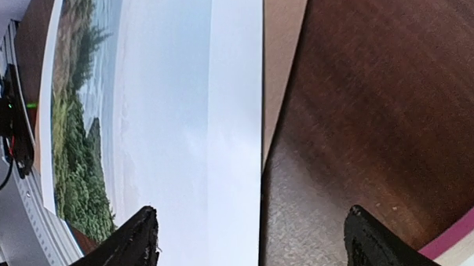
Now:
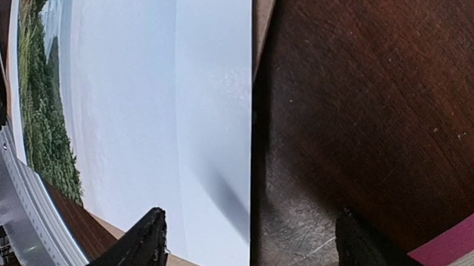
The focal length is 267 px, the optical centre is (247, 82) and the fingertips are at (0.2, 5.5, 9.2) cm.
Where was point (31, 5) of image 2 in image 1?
[67, 82]
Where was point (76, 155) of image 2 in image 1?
[115, 213]
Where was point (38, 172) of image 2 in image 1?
[68, 221]
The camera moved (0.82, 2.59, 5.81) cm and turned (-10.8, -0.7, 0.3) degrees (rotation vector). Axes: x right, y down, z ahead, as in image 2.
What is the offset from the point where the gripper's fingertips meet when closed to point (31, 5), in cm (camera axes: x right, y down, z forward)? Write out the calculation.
Same point in image 1: (67, 82)
Lens distortion: too large to triangulate
Depth ≈ 18.3 cm
Right of the camera ≈ -19.9 cm
Down from the camera ≈ -7.1 cm
Offset = (right, down, depth) - fingertips = (-19.9, -7.1, 18.3) - (0.2, 5.5, 9.2) = (-20.1, -12.6, 9.1) cm
Would the fingertips close on that exact spot? no
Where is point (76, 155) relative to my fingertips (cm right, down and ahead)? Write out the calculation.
Same point in image 1: (115, 213)
Lens distortion: too large to triangulate
Depth ≈ 15.9 cm
Right of the camera ≈ -12.2 cm
Down from the camera ≈ 5.3 cm
Offset = (right, down, depth) - fingertips = (-12.2, 5.3, 15.9) - (0.2, 5.5, 9.2) = (-12.4, -0.2, 6.7) cm
Would the fingertips close on that exact spot? no
